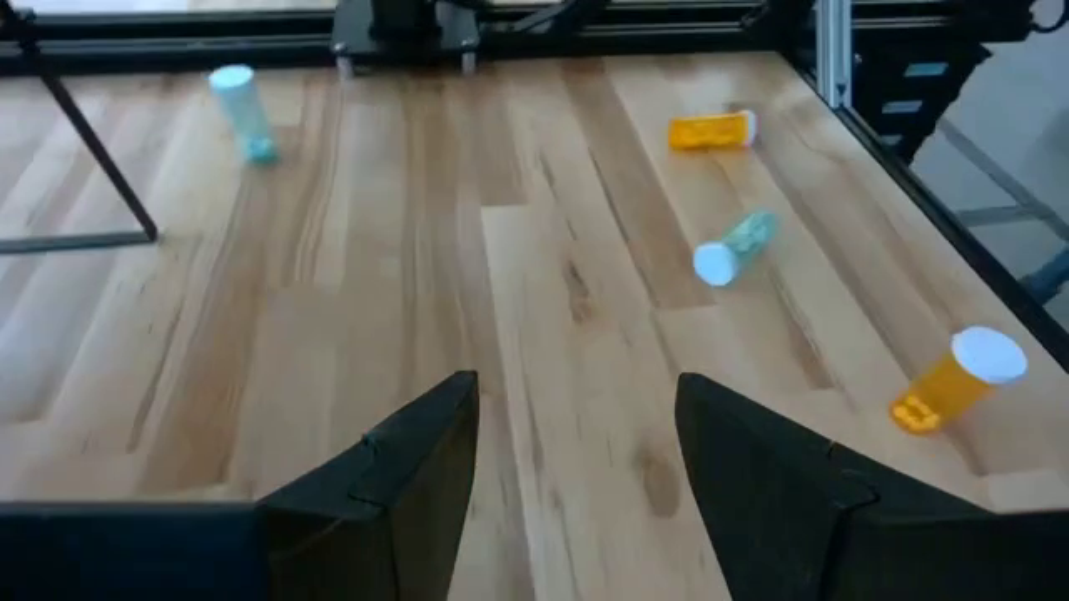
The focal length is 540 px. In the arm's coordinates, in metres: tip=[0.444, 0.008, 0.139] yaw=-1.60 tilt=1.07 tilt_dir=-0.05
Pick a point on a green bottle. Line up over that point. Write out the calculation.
Green bottle: at (734, 247)
Going straight down, the gripper lands at: (555, 593)
Gap right in the picture ≈ 0.111 m
Gap up in the picture ≈ 0.183 m
Picture right, in the arm's axes = (cos(yaw), sin(yaw)) = (cos(-1.60), sin(-1.60)) = (-0.029, -1.000)
Picture up, in the arm's axes = (-sin(yaw), cos(yaw)) = (1.000, -0.029)
Move = gap right × picture right + gap up × picture up = 0.111 × (-0.029, -1.000) + 0.183 × (1.000, -0.029) = (0.180, -0.116) m
Target = tip + move = (0.444, 0.008) + (0.180, -0.116) = (0.624, -0.108) m
Length of the move = √(0.180² + (-0.116)²) = 0.214 m
Lined up already (within 0.02 m)? 0.214 ≥ 0.02, so no
